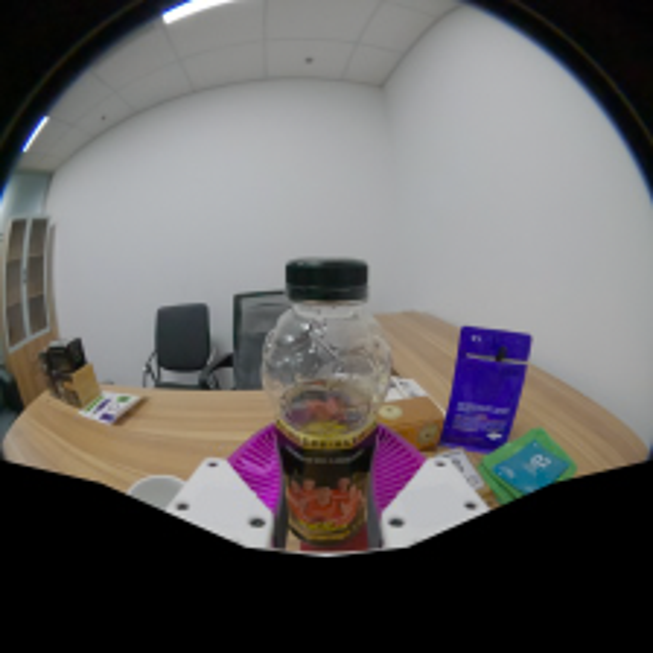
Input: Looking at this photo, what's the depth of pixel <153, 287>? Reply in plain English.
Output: Pixel <153, 287> sits 57.0 in from the camera.
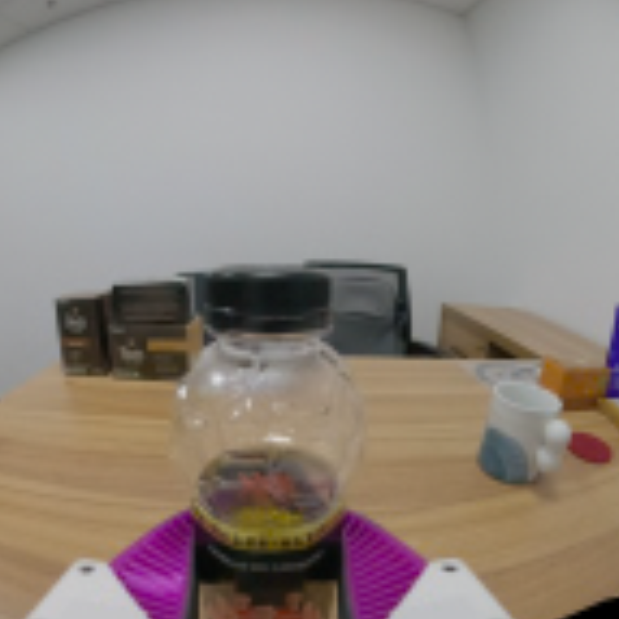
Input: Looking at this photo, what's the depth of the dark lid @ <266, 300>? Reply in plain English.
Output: The dark lid @ <266, 300> sits 3.8 in from the camera.
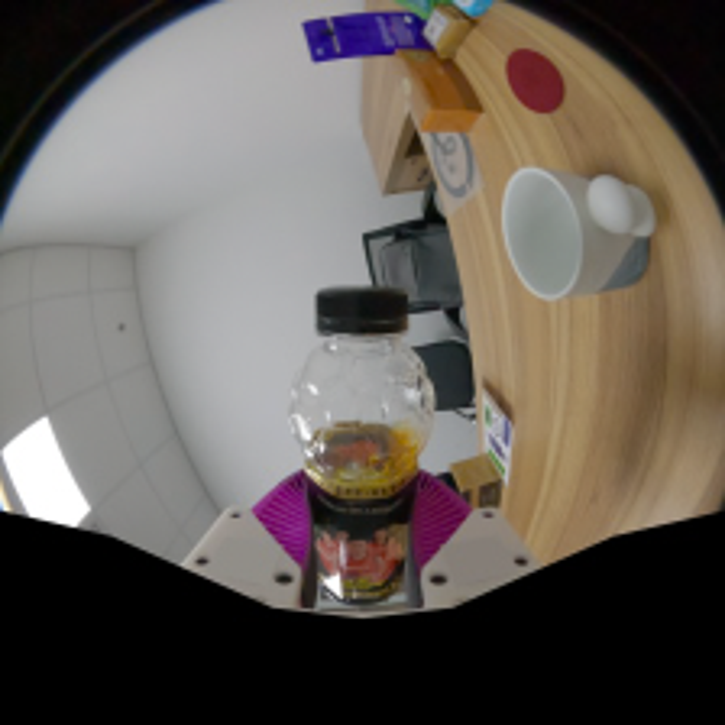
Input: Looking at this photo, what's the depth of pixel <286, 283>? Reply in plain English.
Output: Pixel <286, 283> sits 63.2 in from the camera.
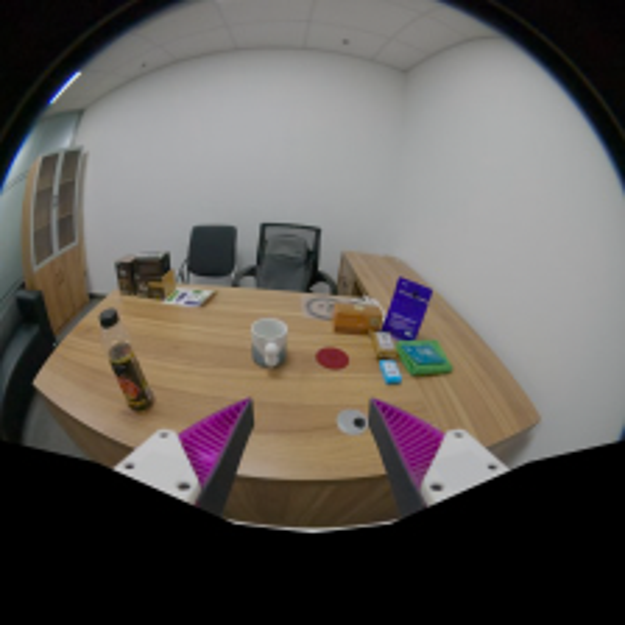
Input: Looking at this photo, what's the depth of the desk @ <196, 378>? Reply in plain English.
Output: The desk @ <196, 378> sits 20.5 in from the camera.
